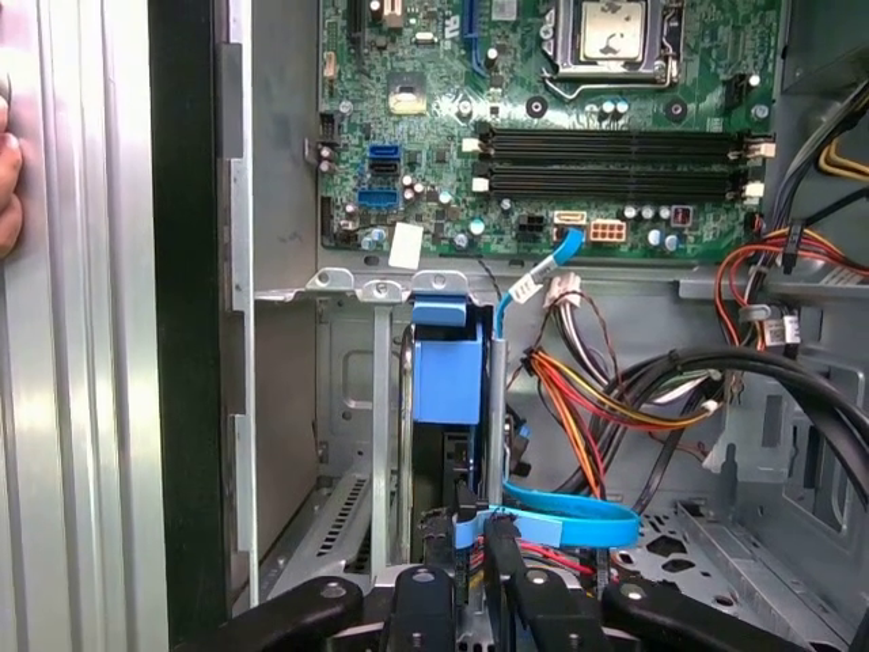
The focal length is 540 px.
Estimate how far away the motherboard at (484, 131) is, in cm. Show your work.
Physical size ≈ 24.4 cm
Endpoints: (321, 131), (770, 131)
Size in the image = 770 − 321 = 449 px
Distance = focal length × physical size ÷ size in the image = 540 × 24.4 ÷ 449 = 29.3 cm
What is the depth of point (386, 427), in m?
0.176
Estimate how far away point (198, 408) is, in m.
0.159
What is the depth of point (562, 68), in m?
0.288
